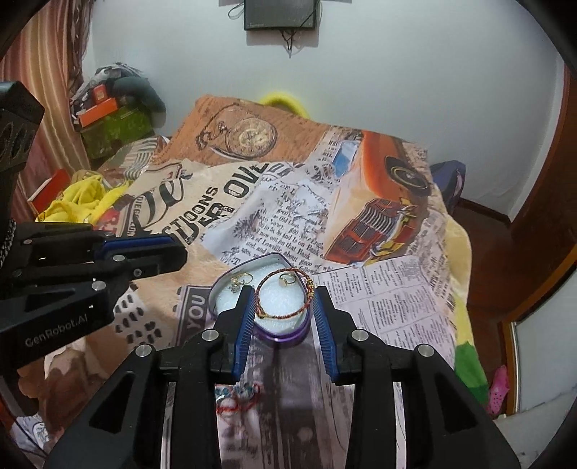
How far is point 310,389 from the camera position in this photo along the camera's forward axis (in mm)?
165

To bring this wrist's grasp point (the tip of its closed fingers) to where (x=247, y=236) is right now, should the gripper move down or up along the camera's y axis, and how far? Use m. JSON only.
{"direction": "up", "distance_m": 0.040}

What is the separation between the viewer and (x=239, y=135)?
0.520 metres

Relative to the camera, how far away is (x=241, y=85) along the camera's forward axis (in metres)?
1.136

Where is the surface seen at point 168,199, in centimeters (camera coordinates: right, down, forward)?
(-19.1, -6.7, 34.0)

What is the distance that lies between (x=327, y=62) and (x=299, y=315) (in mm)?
1303

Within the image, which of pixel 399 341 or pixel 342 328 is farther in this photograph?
pixel 399 341

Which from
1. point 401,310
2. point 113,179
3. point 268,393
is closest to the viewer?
point 268,393

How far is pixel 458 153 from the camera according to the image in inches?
41.77

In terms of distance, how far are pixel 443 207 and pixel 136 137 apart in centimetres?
179.8

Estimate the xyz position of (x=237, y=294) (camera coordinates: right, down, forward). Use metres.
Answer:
(-0.046, 0.058, 0.223)

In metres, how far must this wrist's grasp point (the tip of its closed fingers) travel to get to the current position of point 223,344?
0.058

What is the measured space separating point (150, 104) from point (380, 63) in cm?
151.9

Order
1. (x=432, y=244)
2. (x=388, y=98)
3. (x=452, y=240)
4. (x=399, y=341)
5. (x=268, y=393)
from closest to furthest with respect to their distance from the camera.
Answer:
(x=268, y=393), (x=399, y=341), (x=432, y=244), (x=452, y=240), (x=388, y=98)

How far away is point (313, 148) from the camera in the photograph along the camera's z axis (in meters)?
0.593

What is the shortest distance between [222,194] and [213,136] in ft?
0.910

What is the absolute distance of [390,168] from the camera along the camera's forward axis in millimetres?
521

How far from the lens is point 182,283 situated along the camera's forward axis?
0.242 m

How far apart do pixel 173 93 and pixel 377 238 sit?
1.654 meters

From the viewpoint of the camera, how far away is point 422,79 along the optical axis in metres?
0.826

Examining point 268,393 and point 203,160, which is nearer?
point 268,393

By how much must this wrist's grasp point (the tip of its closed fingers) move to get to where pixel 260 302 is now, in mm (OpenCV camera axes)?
(-22, 26, 82)

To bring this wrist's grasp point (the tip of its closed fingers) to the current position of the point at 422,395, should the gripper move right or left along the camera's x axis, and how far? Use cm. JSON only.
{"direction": "right", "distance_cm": 4.3}

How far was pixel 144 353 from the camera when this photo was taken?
0.061 meters

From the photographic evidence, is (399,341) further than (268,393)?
Yes

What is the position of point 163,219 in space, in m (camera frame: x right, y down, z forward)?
(-0.178, -0.029, 0.303)

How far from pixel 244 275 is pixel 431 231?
0.317 m
